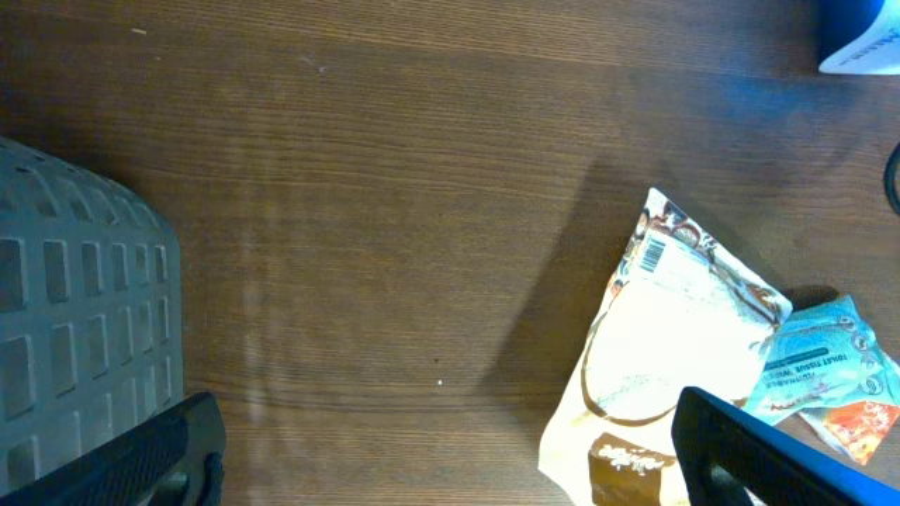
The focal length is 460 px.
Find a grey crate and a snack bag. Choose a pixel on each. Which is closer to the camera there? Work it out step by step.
Grey crate: pixel (89, 245), depth ≈ 21.3 cm
Snack bag: pixel (692, 315), depth ≈ 31.5 cm
Compare the depths: 21.3 < 31.5
Closer to the camera: grey crate
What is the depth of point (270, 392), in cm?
32.7
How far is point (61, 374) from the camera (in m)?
0.189
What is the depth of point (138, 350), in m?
0.255
